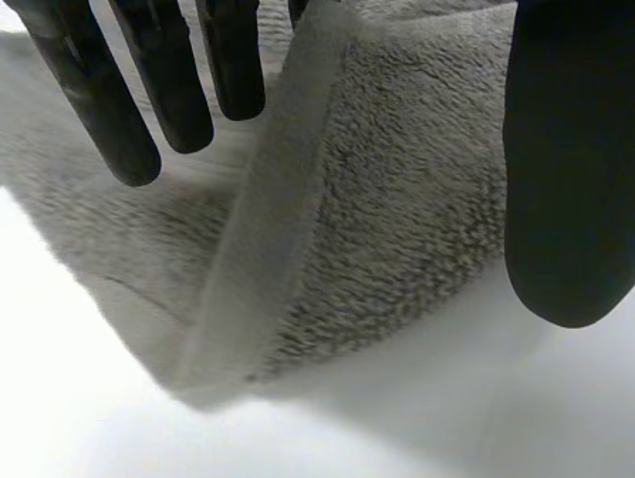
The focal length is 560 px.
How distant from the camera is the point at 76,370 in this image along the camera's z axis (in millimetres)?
203

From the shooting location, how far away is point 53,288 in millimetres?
233

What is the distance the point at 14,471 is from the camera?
7.96 inches

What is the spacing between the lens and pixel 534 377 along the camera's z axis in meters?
0.138

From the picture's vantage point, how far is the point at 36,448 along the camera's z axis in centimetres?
20.0

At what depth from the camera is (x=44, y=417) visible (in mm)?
204

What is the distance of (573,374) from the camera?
135 mm

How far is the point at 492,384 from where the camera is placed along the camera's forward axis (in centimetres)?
14.1

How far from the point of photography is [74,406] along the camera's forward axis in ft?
0.644
